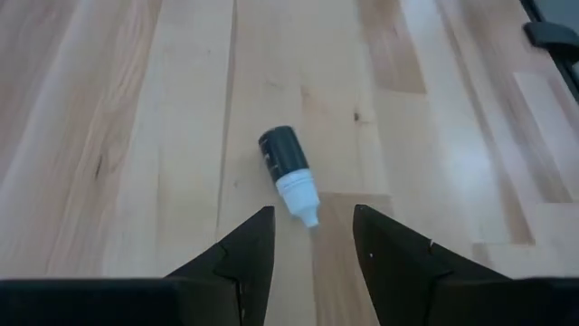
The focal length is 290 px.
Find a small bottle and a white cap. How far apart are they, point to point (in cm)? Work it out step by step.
Small bottle: pixel (282, 152), depth ≈ 14.0 cm
White cap: pixel (296, 186), depth ≈ 13.4 cm
Offset across the image ≈ 1.7 cm
Depth offset = 14.0 - 13.4 = 0.6 cm
Total distance = √(offset across the image² + depth offset²) = √(1.7² + 0.6²) = 1.8 cm
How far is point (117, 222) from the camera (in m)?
0.125
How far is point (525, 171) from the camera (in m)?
0.194
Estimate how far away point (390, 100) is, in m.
0.194
